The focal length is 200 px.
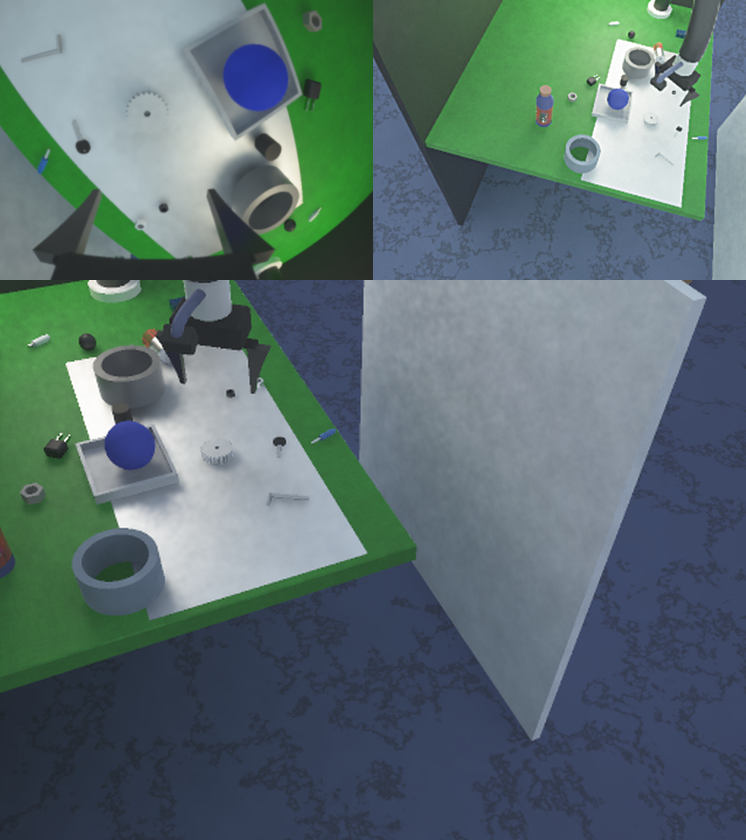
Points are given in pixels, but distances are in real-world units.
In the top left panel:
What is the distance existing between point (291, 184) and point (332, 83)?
0.17 m

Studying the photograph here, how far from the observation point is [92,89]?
191 millimetres

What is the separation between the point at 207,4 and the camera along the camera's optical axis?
6.95 inches

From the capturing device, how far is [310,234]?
42.8cm

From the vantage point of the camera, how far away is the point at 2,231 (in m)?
0.30

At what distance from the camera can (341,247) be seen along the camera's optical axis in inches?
15.69

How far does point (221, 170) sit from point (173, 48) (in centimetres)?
16.8

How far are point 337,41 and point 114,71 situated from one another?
328 mm

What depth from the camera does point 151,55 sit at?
18.9cm

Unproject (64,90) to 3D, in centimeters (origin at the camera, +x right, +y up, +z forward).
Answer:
(-13.4, 5.6, 18.4)

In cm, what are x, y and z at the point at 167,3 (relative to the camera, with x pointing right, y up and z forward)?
(-1.3, 14.1, 16.9)

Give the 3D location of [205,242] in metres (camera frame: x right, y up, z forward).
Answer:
(0.041, -0.191, 0.336)

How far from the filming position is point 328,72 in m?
0.24

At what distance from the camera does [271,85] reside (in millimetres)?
153

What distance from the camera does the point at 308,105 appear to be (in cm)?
25.3
